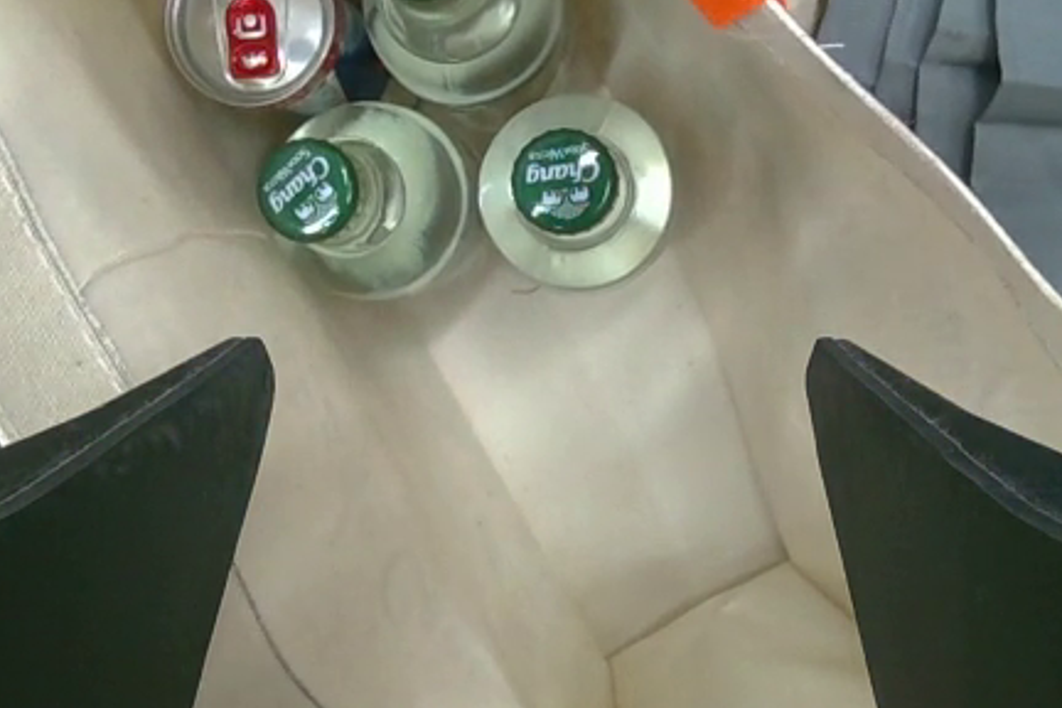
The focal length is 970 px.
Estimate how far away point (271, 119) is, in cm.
31.5
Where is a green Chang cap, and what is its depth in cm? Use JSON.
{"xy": [306, 178], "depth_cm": 24.9}
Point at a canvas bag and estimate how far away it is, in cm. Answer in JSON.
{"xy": [539, 581], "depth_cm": 38.1}
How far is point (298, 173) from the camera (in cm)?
24.9
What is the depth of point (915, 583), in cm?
10.4
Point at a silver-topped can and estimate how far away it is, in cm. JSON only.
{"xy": [261, 35], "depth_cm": 28.6}
